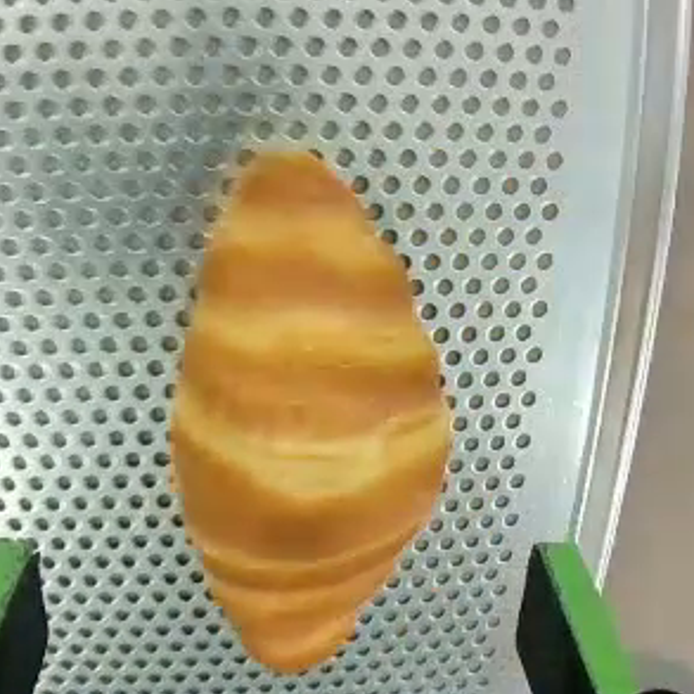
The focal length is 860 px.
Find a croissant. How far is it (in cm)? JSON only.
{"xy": [309, 427], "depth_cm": 18.6}
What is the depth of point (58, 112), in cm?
20.2
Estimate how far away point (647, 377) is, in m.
0.24
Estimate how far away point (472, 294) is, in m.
0.23
